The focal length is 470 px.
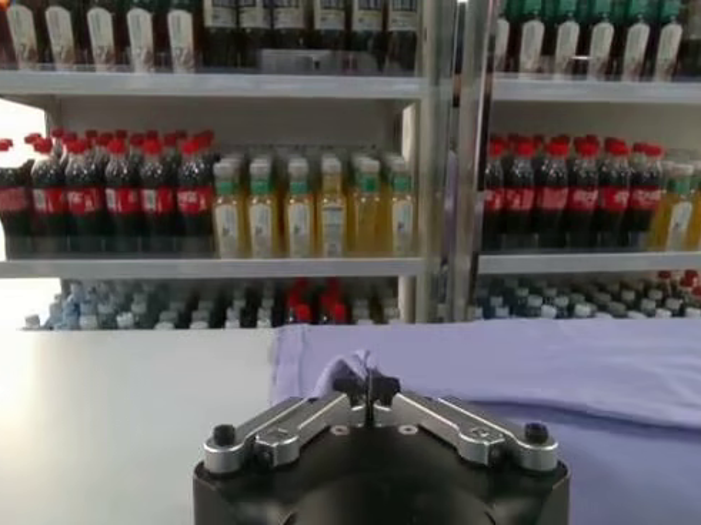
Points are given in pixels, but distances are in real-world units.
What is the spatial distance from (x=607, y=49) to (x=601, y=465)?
971 millimetres

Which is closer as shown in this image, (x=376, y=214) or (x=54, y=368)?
(x=54, y=368)

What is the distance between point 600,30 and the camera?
3.179 feet

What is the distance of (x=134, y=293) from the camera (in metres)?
1.102

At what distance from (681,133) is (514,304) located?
75.5cm

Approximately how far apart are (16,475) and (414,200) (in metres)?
0.834

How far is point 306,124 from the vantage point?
1249 millimetres

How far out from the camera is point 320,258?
3.181ft

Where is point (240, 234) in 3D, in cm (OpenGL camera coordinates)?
(-22.4, 5.6, -95.3)

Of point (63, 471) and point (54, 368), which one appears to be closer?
point (63, 471)

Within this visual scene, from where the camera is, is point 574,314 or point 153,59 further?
point 574,314

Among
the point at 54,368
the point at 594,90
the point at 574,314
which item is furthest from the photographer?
the point at 574,314

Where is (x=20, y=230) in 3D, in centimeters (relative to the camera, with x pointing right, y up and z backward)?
(-66.0, 6.4, -91.5)

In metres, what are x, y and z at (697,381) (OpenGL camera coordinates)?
(0.273, -0.094, -0.375)

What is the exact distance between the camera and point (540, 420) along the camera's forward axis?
32.3 centimetres

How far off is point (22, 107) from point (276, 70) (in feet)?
2.677

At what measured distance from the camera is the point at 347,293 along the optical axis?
119.0 centimetres

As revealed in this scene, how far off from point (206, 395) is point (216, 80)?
710 mm

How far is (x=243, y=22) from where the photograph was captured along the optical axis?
89.9 centimetres

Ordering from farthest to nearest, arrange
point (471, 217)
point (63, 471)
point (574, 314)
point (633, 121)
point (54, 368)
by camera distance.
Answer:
1. point (633, 121)
2. point (574, 314)
3. point (471, 217)
4. point (54, 368)
5. point (63, 471)

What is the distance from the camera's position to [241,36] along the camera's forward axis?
35.79 inches

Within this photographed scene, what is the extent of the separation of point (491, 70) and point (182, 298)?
845 mm

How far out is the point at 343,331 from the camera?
0.447m
